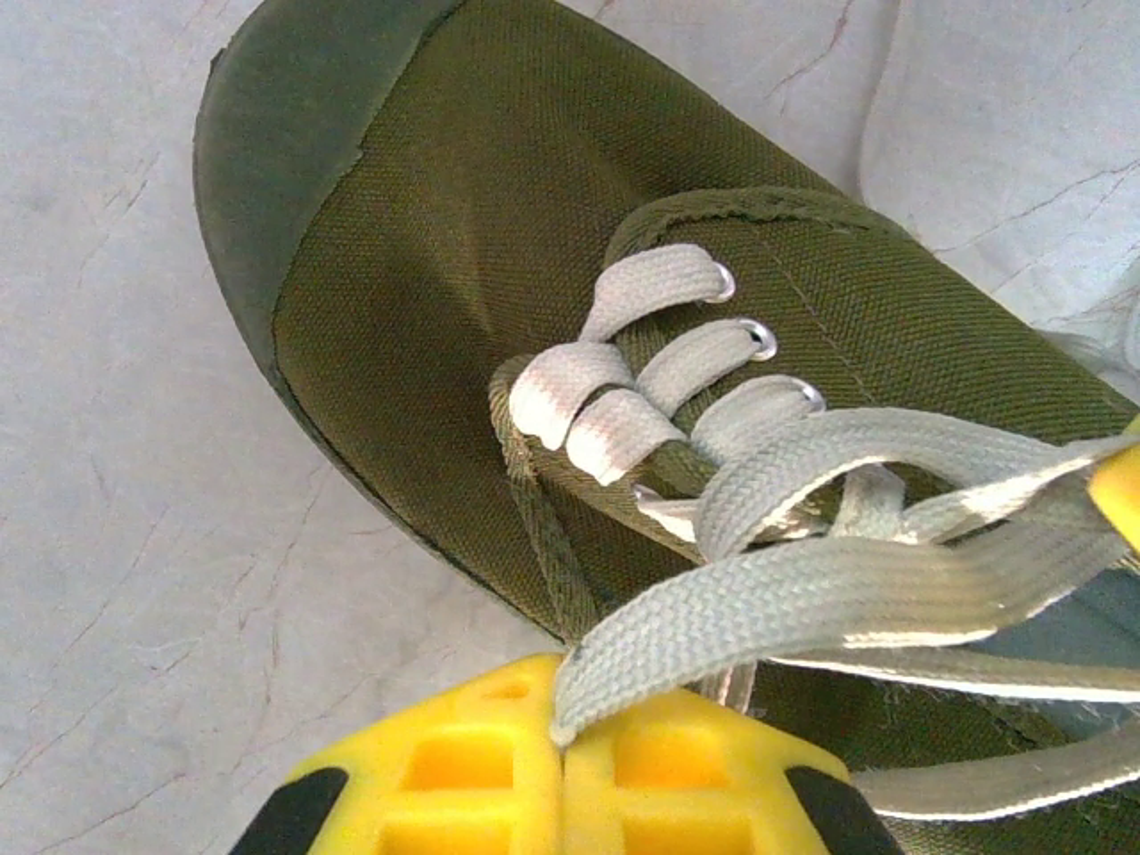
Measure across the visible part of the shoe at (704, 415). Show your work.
True span: about 8.9 cm
Opposite edges: (554, 633), (852, 203)
Span in pixels = sqrt((852 - 554)^2 + (633 - 203)^2) = 523 px
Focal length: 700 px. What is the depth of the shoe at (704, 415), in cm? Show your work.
Depth = focal length * true span / span in pixels = 700 * 8.9 / 523 = 11.9 cm
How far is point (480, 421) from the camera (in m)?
0.13
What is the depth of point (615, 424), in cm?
9.5
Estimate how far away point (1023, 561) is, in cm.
7.5
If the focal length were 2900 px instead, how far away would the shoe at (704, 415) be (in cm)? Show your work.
Depth = focal length * true span / span in pixels = 2900 * 8.9 / 523 = 49.3 cm
